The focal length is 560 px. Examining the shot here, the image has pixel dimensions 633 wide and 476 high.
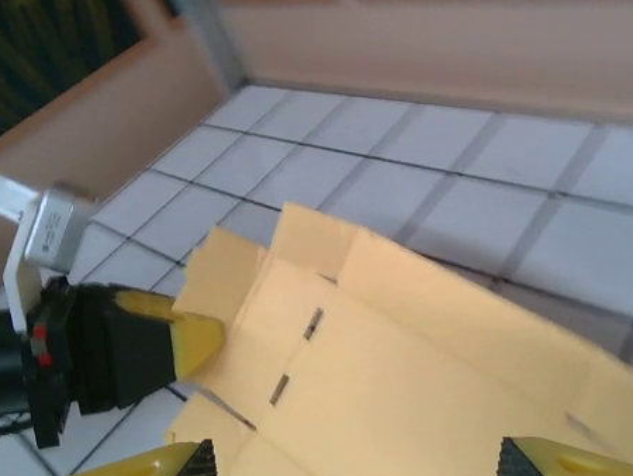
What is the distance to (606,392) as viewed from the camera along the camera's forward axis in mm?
224

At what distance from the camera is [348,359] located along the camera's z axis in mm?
307

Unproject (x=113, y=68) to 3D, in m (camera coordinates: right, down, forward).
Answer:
(-0.267, -0.223, 0.756)

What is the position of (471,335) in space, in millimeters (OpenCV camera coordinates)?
(77, 48, 269)

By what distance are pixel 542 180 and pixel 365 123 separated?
0.761ft

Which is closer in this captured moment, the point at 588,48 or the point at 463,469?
the point at 463,469

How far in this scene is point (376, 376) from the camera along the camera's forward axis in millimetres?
296

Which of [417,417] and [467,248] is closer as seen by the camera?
[417,417]

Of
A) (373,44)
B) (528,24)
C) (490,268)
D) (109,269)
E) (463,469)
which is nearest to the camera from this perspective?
(463,469)

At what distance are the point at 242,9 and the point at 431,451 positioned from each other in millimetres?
678

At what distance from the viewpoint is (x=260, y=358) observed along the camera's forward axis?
333mm

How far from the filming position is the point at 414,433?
27.7 centimetres

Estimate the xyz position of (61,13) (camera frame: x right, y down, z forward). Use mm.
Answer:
(-309, -271, 698)

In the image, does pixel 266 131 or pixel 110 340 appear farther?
pixel 266 131

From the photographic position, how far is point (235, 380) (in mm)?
336

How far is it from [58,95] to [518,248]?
58.8 centimetres

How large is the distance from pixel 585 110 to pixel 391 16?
9.20 inches

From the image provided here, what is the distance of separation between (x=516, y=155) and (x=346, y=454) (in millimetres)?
328

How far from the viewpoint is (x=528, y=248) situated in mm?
418

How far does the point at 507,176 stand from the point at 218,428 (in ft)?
1.056

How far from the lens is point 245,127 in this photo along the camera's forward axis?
72.7cm

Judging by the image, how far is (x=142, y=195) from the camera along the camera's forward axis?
2.272 ft

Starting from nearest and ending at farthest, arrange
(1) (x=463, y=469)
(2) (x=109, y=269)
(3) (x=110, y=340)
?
(1) (x=463, y=469), (3) (x=110, y=340), (2) (x=109, y=269)
